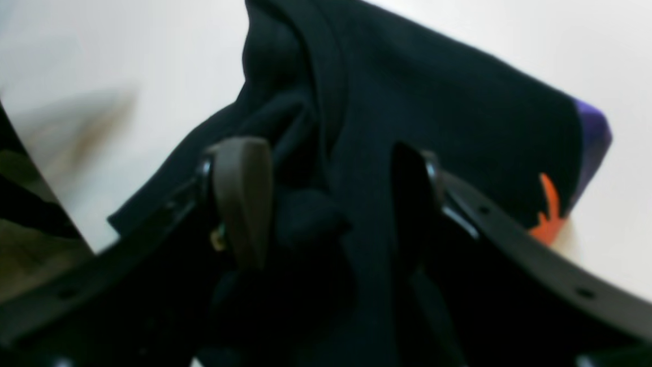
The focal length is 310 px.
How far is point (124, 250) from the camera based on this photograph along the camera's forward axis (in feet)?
0.214

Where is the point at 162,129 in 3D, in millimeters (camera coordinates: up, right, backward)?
(43, -130, -247)

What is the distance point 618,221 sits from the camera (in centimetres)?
18.7

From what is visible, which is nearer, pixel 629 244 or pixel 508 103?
pixel 508 103

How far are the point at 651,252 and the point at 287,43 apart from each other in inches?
9.88

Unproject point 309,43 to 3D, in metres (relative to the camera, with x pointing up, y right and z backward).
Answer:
(0.081, -0.009, -0.179)

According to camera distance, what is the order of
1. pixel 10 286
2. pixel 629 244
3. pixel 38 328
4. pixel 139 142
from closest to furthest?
pixel 38 328 → pixel 629 244 → pixel 139 142 → pixel 10 286

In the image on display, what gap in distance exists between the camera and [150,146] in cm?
24.3

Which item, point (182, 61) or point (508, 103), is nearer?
point (508, 103)

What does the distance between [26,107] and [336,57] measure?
0.283 m

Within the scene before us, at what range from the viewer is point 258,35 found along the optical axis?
7.52 inches

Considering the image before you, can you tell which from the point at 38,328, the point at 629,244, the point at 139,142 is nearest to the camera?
the point at 38,328

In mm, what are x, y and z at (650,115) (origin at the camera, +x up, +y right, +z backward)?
(46, 220, -204)

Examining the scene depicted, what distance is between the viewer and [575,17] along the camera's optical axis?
233 mm

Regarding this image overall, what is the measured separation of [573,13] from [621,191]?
14.3 cm

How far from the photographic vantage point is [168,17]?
0.283 meters

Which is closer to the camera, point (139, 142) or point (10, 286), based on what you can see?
point (139, 142)

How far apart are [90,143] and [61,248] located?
110.7 centimetres

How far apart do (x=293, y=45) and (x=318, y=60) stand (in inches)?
0.84

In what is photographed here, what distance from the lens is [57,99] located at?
0.269 metres

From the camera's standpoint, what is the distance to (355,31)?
17.8 centimetres

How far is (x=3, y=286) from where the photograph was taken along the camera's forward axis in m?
1.033

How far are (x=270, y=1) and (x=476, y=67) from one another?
12.8 centimetres
